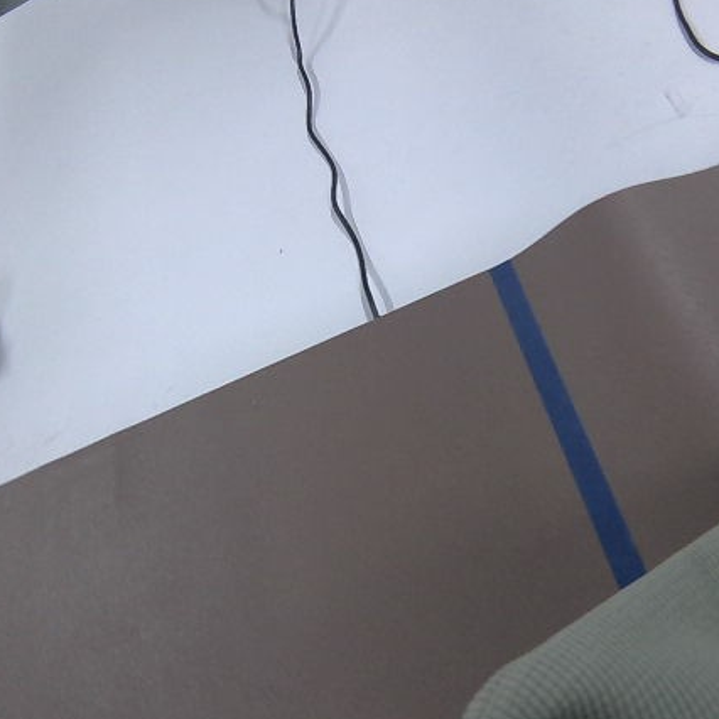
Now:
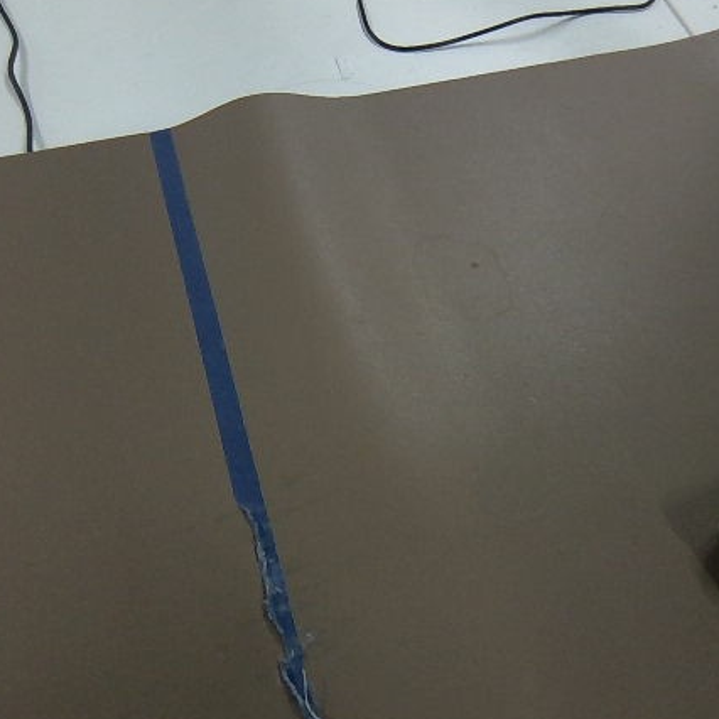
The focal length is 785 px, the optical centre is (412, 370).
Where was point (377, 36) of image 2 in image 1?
[711, 50]
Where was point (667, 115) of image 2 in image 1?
out of view
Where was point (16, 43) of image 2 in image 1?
[334, 172]
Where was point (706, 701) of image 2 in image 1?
out of view
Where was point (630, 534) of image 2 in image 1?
out of view
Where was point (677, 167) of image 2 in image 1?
out of view
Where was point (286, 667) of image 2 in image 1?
out of view
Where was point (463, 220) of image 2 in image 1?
out of view
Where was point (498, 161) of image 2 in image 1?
out of view
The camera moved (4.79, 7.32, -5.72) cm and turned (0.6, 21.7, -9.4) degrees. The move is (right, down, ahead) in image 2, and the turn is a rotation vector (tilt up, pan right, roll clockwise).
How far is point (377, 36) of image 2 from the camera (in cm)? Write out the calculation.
Match in image 1: (711, 50)
Lens distortion: small
Corrected for the turn = (711, 50) rotated by (-0.6, -21.7, 9.4) degrees = (444, 109)
Disparity in y = 109 - 36 = 73 px
Pixels from centre = 109 - 370 = -261 px
Depth = (focal length * move down - pixels from centre * move ahead) / disparity = (785 * 7.32 - (-261) * (-5.72)) / 73 = (5746.2 - 1492.92) / 73 = 4253.28 / 73 = 58.3 cm
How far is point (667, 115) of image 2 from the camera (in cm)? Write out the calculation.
Match in image 1: out of view, so can't triangulate
Depth: about 41.2 cm
